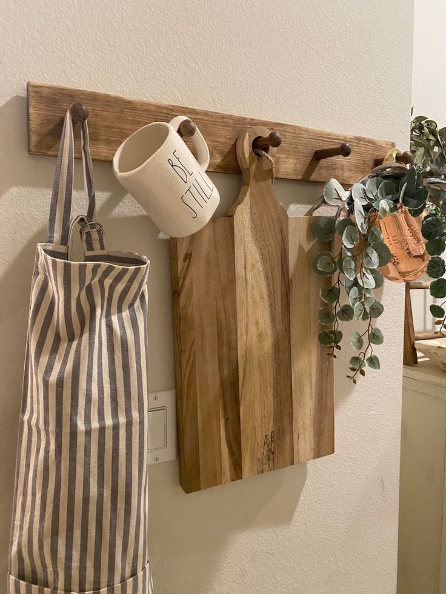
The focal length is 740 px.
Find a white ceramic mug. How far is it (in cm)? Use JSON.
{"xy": [168, 177], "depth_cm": 93.0}
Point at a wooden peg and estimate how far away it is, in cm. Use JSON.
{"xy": [333, 152], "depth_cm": 115.1}
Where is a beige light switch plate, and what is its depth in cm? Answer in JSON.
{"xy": [162, 426], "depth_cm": 107.4}
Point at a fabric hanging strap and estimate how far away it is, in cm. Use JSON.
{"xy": [66, 192], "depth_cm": 91.3}
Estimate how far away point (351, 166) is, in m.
1.230
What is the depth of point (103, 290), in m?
0.918
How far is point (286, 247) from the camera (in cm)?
114.0
